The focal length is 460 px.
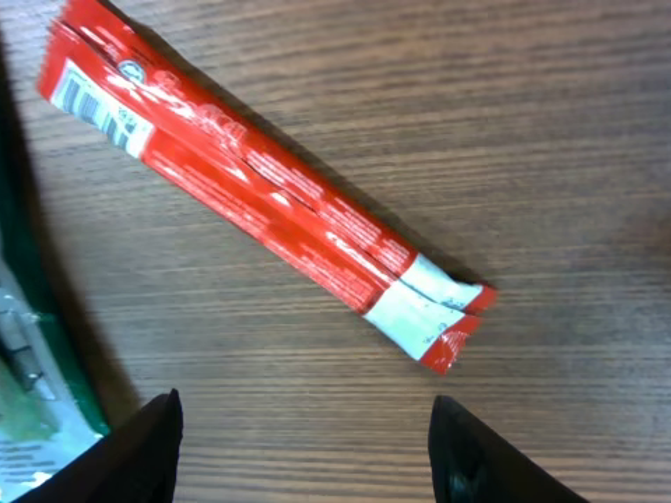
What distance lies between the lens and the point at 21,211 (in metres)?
0.15

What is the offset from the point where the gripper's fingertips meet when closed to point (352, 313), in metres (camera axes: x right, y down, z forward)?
(0.012, -0.014, 0.059)

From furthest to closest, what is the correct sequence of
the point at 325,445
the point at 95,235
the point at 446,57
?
the point at 325,445 > the point at 95,235 > the point at 446,57

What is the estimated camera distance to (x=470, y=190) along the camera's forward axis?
13.5 centimetres

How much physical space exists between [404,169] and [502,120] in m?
0.03

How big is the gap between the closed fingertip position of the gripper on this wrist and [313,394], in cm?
7.4

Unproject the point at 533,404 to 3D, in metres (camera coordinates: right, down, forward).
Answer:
(0.067, 0.052, 0.159)

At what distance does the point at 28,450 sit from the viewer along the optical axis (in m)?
0.18

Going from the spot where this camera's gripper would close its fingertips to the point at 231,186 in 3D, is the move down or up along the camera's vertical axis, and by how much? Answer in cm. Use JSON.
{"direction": "up", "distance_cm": 5.4}

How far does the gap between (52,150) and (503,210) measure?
14.4 cm

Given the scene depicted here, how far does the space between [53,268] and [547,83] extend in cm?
17.1

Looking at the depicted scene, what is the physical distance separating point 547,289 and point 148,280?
132mm

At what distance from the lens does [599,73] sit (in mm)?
122

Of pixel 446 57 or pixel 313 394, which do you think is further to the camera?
pixel 313 394

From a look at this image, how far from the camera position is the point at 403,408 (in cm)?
16.5

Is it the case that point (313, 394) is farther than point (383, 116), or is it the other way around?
point (313, 394)

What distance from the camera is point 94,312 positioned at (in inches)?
6.44

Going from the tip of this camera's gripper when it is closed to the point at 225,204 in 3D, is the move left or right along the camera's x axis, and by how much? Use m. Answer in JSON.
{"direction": "left", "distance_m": 0.026}

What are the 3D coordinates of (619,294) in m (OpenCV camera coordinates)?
(0.086, 0.013, 0.143)

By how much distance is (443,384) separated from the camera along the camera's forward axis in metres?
0.16

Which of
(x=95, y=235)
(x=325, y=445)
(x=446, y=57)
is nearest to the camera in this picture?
(x=446, y=57)

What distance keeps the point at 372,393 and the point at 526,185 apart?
0.285 ft

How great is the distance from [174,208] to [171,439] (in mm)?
81

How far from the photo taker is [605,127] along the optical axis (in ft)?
0.41

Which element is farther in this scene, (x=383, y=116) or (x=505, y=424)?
(x=505, y=424)

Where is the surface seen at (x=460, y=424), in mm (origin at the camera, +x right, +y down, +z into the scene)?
(21, 30, 79)

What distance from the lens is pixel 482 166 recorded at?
133 millimetres
